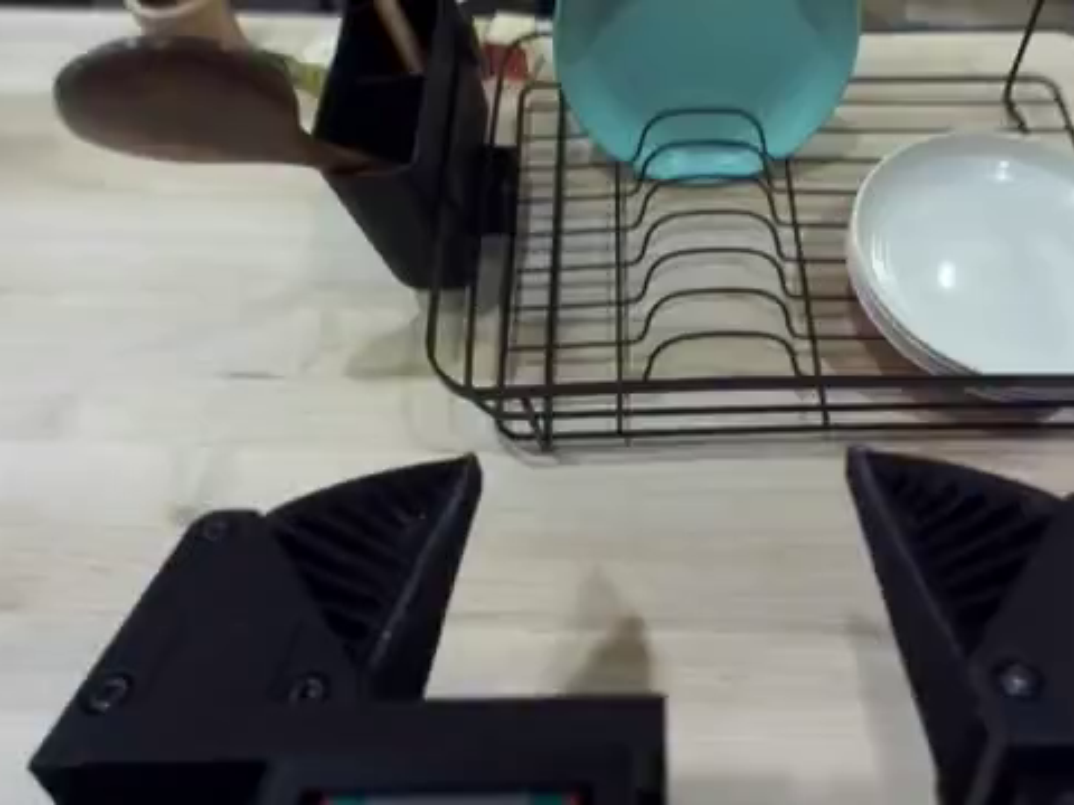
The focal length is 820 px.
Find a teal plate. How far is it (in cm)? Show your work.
Pixel: (699, 70)
Edges: (562, 91), (844, 91)
Apparent size = 844 - 562 = 282 px
Real size ≈ 17.0 cm
Depth = focal length × real size / apparent size = 820 × 17.0 / 282 = 49.4 cm
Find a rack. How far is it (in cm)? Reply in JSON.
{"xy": [822, 336], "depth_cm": 47.6}
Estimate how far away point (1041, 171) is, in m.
0.479
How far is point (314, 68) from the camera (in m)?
0.557
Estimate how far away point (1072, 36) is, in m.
0.612
